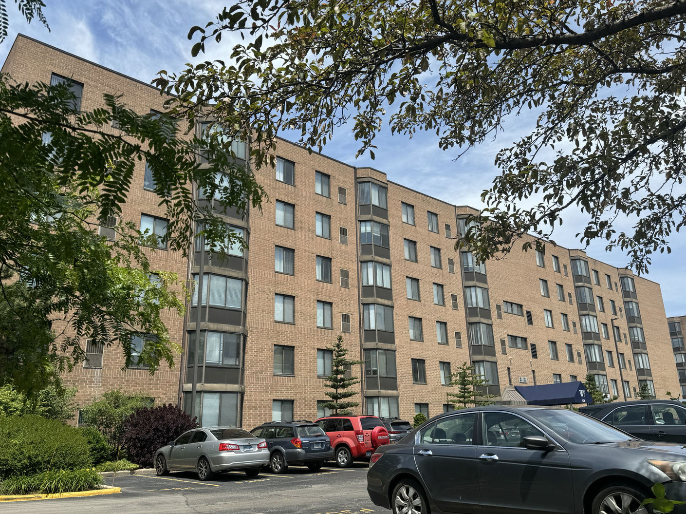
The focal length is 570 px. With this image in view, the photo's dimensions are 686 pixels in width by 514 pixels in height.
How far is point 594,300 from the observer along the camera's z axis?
193ft

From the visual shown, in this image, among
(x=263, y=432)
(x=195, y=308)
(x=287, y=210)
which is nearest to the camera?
(x=263, y=432)

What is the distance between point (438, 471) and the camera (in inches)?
302

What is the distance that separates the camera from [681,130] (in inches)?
380

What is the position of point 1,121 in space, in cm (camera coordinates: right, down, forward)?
(-243, -97, 406)

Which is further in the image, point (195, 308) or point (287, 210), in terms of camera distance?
point (287, 210)

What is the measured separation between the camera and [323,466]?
22169mm

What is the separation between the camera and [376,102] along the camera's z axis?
862 centimetres

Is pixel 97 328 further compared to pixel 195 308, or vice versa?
pixel 195 308

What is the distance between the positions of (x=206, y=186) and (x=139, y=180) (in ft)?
80.0

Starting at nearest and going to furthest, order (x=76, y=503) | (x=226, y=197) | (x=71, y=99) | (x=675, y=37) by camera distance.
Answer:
1. (x=71, y=99)
2. (x=226, y=197)
3. (x=675, y=37)
4. (x=76, y=503)

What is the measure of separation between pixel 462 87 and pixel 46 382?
26.9 feet

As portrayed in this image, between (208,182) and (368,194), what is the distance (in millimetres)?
34404

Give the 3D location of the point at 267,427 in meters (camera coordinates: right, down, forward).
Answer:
(-2.69, 6.07, 20.38)

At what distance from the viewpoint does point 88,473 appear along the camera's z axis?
14.0 metres

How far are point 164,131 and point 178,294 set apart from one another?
23636 millimetres

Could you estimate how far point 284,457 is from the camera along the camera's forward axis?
18.8m

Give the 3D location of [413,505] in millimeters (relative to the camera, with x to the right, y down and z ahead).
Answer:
(970, 3413, 7841)

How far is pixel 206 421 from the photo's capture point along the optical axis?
2647cm

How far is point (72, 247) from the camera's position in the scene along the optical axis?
820 centimetres

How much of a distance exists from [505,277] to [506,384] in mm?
9040

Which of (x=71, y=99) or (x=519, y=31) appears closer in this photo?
(x=71, y=99)

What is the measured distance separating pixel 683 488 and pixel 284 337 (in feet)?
85.4
